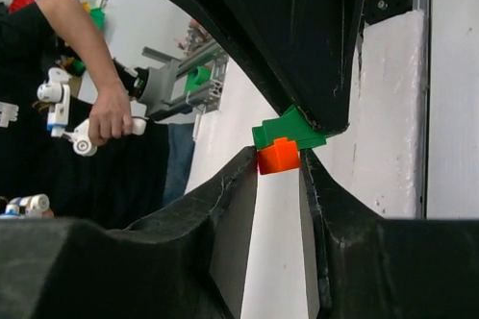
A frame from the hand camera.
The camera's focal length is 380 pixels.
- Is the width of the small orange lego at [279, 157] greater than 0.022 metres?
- no
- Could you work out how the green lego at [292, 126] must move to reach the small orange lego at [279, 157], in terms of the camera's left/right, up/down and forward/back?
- 0.005 metres left; 0.010 metres down; 0.012 metres back
